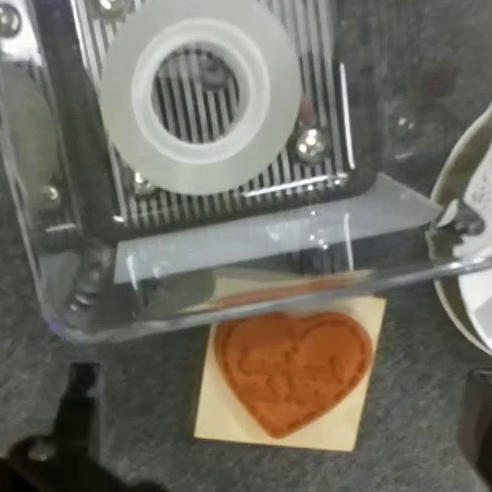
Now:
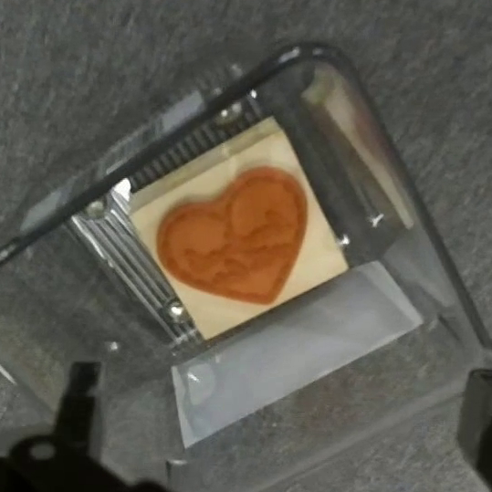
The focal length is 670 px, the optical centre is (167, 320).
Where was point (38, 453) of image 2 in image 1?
on the gripper
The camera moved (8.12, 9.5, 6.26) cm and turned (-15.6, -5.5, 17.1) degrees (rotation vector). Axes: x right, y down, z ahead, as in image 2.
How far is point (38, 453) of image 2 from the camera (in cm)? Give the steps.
Same point in image 1: it moves with the camera, so can't triangulate
Estimated depth ≈ 11.3 cm
